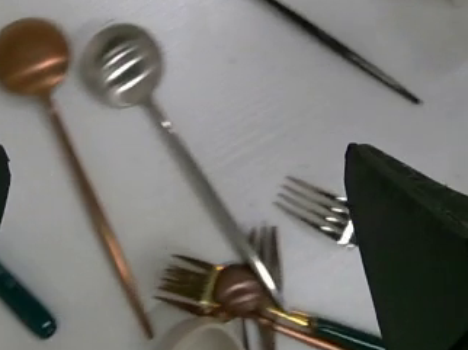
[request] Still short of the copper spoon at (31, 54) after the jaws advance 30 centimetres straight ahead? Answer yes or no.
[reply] no
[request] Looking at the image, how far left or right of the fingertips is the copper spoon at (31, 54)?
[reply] That's 8.9 centimetres left.
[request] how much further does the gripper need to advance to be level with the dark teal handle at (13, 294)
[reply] Estimated 3.7 centimetres.
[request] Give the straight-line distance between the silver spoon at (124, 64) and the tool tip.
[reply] I'd put it at 19.4 centimetres.
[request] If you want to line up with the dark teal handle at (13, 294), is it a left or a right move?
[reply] Left.
